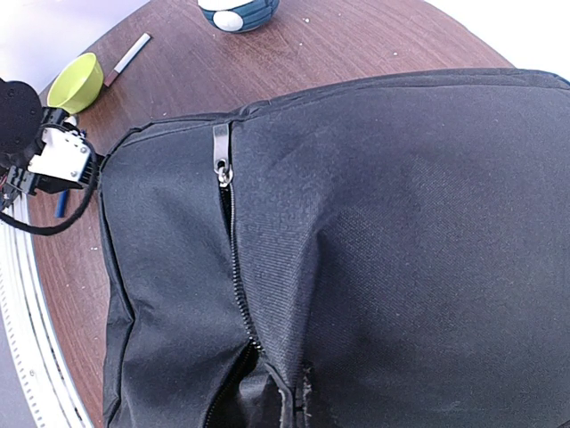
Prompt: In terms of distance to the camera, which is greater: point x=132, y=352 or point x=500, y=288?
Response: Point x=132, y=352

Prompt: In terms of distance to the camera, which is greater: point x=348, y=127 or point x=36, y=270?
Response: Point x=36, y=270

Prompt: What's the distance from my viewpoint to point x=149, y=185?
Response: 16.3 cm

Prompt: Let me check the distance from point x=348, y=127 to point x=138, y=366.
Response: 18.0 cm

Prompt: Find out if point x=397, y=102 is farther than 30 cm from the camera
Return a boolean.
Response: False

Prompt: depth of point x=138, y=366
Response: 15.1 cm

Prompt: In the actual world, point x=149, y=185 is how far from point x=397, y=102?
Response: 14.6 cm

